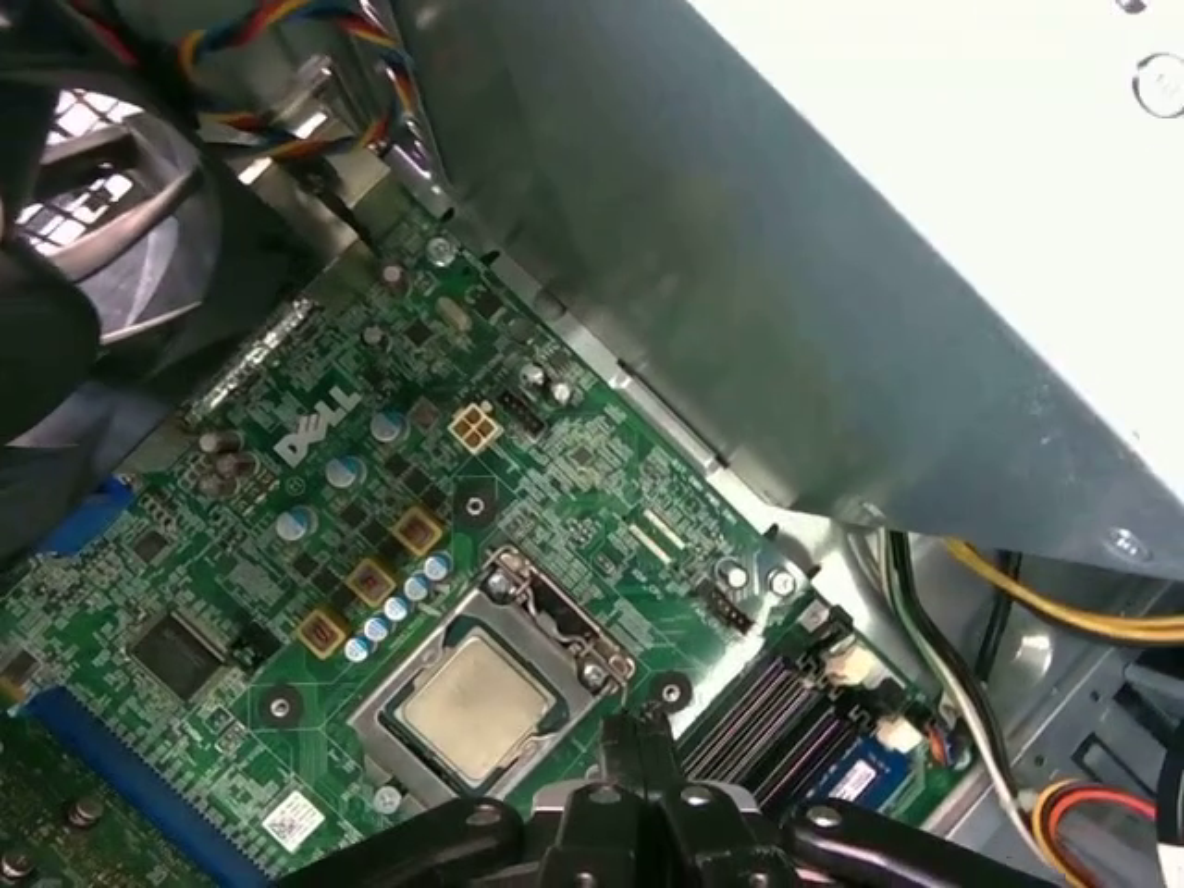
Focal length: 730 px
Starting from the centre of the picture, which direction leads away from the chip near (178, 657), left or right?
right
Would you be wrong to say the chip near (178, 657) is in neither the centre nor the right of the picture?
no
